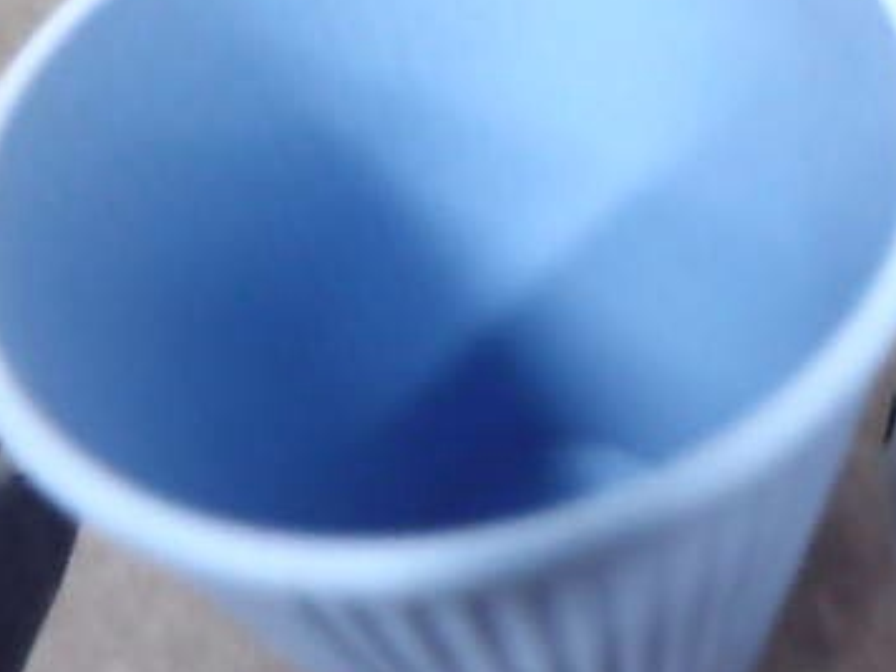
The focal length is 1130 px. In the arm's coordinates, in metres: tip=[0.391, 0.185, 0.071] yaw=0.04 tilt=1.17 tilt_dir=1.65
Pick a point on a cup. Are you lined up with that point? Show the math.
Cup: at (454, 280)
Going straight down, the gripper lands at: (529, 627)
Gap right in the image ≈ -0.006 m
Gap up in the image ≈ 0.027 m
Image right, in the arm's axes = (cos(yaw), sin(yaw)) = (cos(0.04), sin(0.04)) = (0.999, 0.040)
Image up, in the arm's axes = (-sin(yaw), cos(yaw)) = (-0.040, 0.999)
Move = gap right · image right + gap up · image up = -0.006 · (0.999, 0.040) + 0.027 · (-0.040, 0.999) = (-0.007, 0.027) m
Target = tip + move = (0.391, 0.185) + (-0.007, 0.027) = (0.384, 0.212) m
Distance to move = √((-0.007)² + 0.027²) = 0.028 m
Lined up (within 0.02 m)? 0.028 ≥ 0.02, so no
